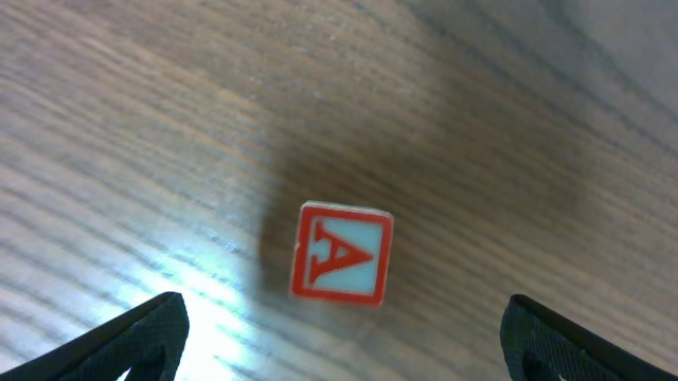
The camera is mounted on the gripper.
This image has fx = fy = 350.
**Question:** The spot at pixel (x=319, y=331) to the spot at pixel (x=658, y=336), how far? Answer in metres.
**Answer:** 0.147 m

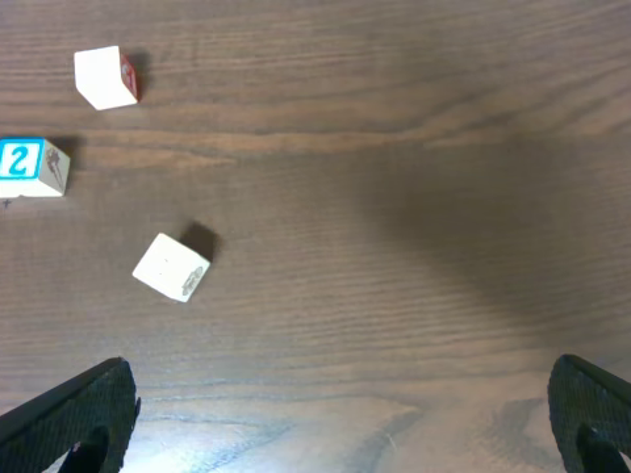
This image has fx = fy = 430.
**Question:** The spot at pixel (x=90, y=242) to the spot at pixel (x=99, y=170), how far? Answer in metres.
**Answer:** 0.053 m

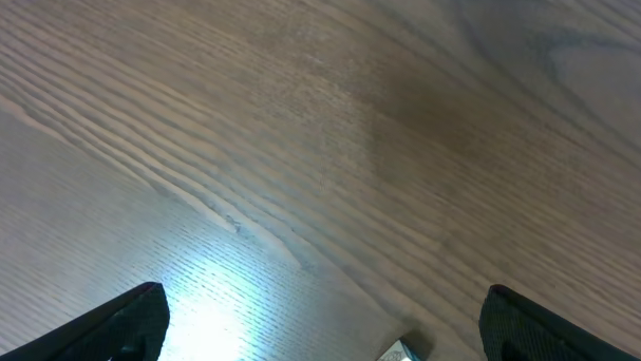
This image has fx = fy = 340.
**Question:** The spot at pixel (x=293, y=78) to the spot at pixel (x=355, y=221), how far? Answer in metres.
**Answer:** 0.127 m

